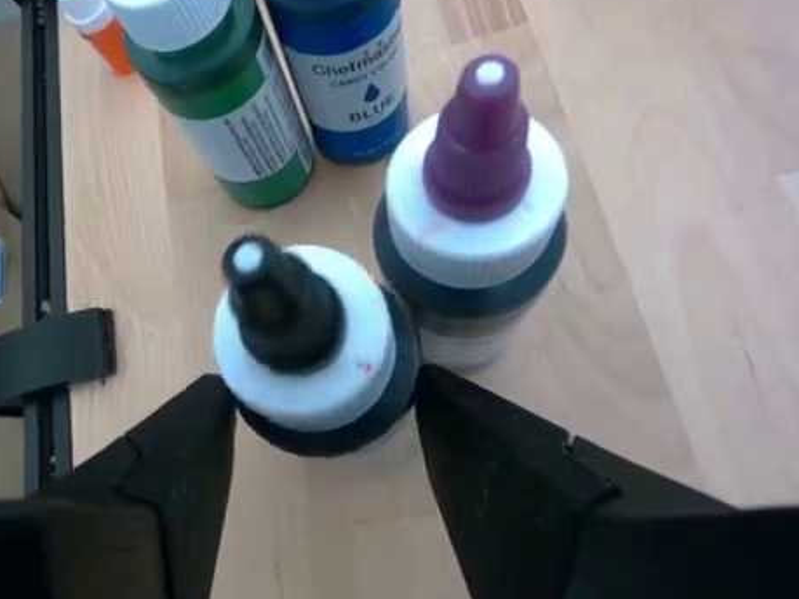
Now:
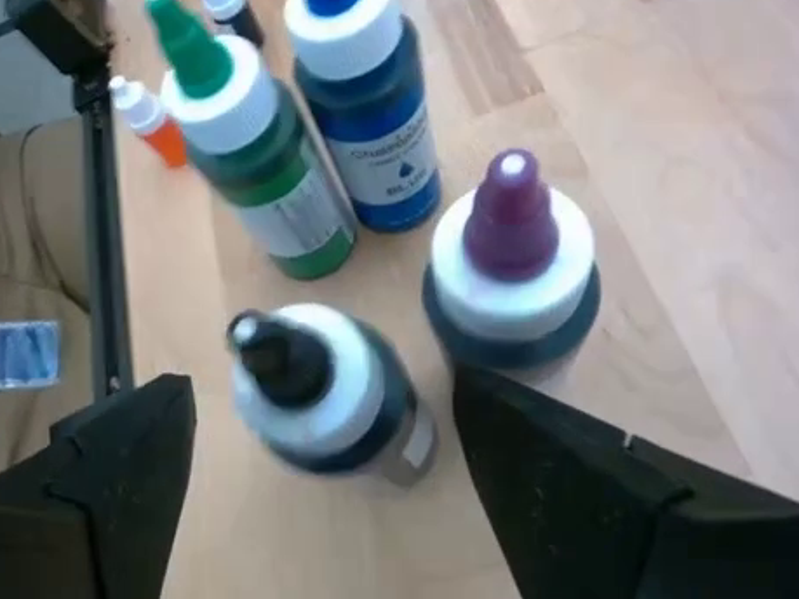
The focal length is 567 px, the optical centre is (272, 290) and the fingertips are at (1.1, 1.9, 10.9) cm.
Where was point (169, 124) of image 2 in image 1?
[117, 24]
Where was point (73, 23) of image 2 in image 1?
out of view
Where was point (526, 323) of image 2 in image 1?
[483, 268]
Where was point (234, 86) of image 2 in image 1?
out of view
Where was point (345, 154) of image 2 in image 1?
[306, 68]
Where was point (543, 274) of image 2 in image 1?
[508, 214]
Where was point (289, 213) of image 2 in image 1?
[240, 131]
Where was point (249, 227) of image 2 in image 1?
[195, 144]
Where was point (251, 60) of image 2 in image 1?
out of view
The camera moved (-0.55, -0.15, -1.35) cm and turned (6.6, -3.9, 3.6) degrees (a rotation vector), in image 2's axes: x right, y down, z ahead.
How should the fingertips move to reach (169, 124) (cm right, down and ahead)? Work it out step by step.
In image 1: (117, 24)
Lens distortion: small
Corrected for the turn = (117, 24) rotated by (-6.6, 3.9, -3.6) degrees = (150, 112)
Disparity in x = 150 - 169 = -19 px
Pixels from centre = 150 - 272 = -122 px
Depth = (focal length × move right - pixels from centre × move ahead) / disparity = (567 × (-0.55) - (-122) × (-1.35)) / (-19) = (-311.85 - 164.7) / (-19) = -476.55 / (-19) = 25.1 cm
Right of the camera = (x - centre x) × depth / focal length = (169 - 272) × 25.1 / 567 = -4.6 cm
Down from the camera = (y - centre y) × depth / focal length = (124 - 290) × 25.1 / 567 = -7.3 cm
Offset = (right, down, depth) - fingertips = (-4.6, -7.3, 25.1) - (1.1, 1.9, 10.9) = (-5.7, -9.2, 14.2) cm
If I closed now, would that point be between the fingertips? no
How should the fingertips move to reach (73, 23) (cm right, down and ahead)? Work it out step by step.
In image 1: out of view, so can't triangulate
Depth ≈ 28.0 cm
Right of the camera = (x - centre x) × depth / focal length = (73 - 272) × 28.0 / 567 = -9.8 cm
Down from the camera = (y - centre y) × depth / focal length = (23 - 290) × 28.0 / 567 = -13.2 cm
Offset = (right, down, depth) - fingertips = (-9.8, -13.2, 28.0) - (1.1, 1.9, 10.9) = (-10.9, -15.1, 17.1) cm
If I closed now, would that point be between the fingertips? no
